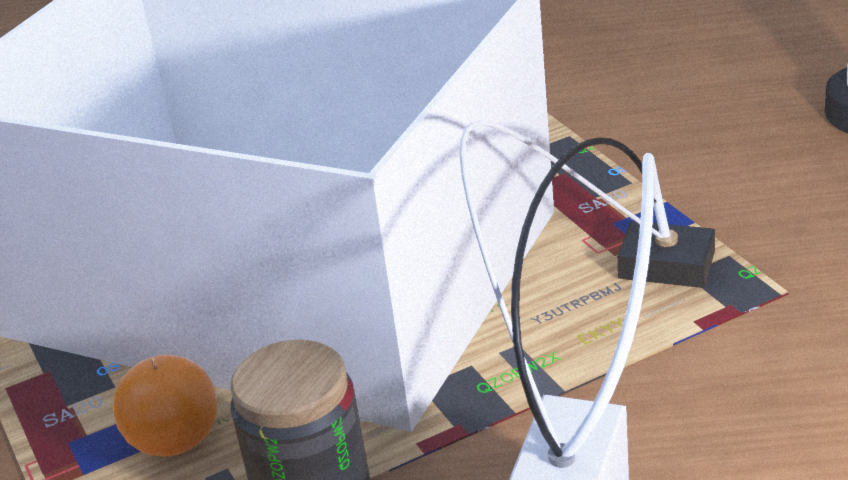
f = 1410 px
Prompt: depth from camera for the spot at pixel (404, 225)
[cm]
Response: 97.0

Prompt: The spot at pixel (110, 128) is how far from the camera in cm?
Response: 130.0

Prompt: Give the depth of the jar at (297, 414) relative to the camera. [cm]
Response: 90.2

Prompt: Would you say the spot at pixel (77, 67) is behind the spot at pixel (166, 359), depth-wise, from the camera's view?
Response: Yes

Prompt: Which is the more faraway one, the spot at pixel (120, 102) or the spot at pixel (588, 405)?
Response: spot at pixel (120, 102)

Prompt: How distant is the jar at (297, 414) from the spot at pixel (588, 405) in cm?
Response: 18.6

